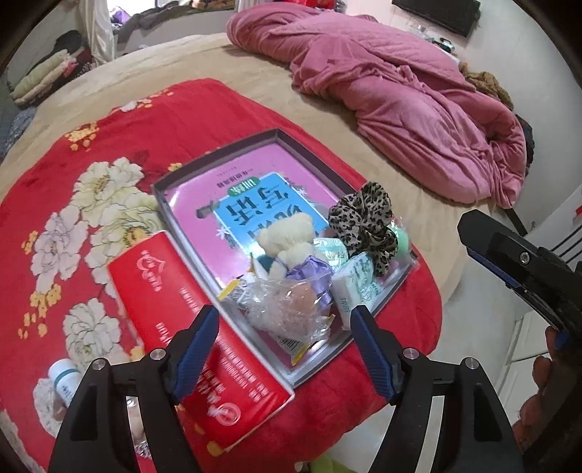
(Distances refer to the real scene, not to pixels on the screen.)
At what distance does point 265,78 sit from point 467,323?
1340 millimetres

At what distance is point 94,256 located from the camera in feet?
0.745

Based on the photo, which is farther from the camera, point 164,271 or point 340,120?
point 340,120

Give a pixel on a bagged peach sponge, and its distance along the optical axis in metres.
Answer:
[294, 304], 0.165 metres

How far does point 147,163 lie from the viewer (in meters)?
0.315

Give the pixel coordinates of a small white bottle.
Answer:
[65,377]

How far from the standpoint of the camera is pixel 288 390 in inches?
5.62

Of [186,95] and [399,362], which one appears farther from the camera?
[186,95]

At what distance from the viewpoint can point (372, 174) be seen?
0.376 meters

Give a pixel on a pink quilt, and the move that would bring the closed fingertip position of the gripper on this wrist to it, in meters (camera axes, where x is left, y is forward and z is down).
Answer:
(400, 90), offset (-0.236, 0.206, -0.366)

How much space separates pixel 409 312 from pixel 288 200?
0.737 feet

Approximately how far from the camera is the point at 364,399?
0.668ft

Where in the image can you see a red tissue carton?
(190, 319)

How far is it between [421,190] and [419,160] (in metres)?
0.063

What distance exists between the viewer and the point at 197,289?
163 millimetres

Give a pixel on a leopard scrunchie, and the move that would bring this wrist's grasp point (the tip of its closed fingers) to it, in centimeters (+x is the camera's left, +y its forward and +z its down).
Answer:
(364,222), offset (-8.6, 10.7, -6.5)

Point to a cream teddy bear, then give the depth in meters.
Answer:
(287, 235), 0.225 meters

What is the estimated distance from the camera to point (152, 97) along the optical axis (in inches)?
15.79

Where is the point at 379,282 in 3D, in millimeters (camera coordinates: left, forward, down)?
(-110, 251, 39)

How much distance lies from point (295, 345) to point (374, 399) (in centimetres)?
12.7

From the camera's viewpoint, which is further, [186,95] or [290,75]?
[290,75]

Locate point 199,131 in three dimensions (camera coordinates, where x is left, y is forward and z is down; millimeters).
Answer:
(169, 366, -227)

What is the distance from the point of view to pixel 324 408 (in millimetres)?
191
